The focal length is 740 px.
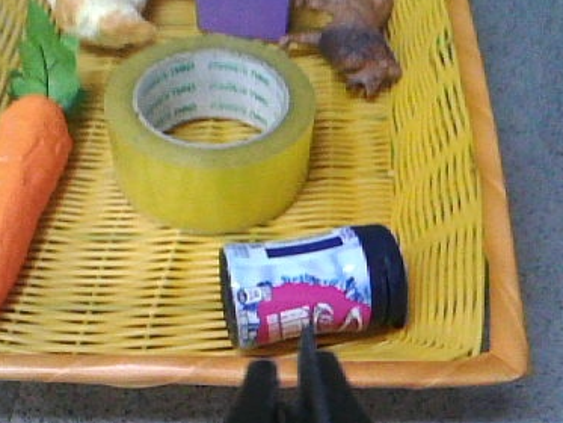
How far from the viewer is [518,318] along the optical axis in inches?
11.49

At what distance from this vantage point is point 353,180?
417 mm

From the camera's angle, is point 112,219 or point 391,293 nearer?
point 391,293

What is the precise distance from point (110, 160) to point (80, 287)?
0.090 metres

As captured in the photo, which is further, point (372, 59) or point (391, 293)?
point (372, 59)

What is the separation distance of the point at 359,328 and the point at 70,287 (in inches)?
5.65

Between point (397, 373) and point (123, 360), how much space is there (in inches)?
3.99

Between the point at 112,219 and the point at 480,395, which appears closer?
the point at 480,395

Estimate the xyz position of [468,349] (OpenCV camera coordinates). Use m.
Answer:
(0.075, 0.055, 0.299)

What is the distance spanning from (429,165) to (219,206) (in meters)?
0.110

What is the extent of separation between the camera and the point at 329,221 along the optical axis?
395 millimetres

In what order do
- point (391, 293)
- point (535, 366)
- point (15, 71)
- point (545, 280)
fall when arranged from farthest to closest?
point (15, 71), point (545, 280), point (535, 366), point (391, 293)

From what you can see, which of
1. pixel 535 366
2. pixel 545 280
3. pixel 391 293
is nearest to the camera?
pixel 391 293

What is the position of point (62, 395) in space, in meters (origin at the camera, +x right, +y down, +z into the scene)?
(-0.098, 0.082, 0.334)

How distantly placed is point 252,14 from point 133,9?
74 mm

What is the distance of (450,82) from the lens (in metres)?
0.391

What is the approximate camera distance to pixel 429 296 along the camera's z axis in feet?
1.091

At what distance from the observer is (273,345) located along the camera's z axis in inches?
12.96

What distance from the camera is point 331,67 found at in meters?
0.472

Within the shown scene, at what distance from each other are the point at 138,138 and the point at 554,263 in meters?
0.223

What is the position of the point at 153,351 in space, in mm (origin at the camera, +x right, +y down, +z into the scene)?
(-59, 64, 341)

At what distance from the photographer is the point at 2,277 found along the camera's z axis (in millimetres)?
344

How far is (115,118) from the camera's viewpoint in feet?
1.216
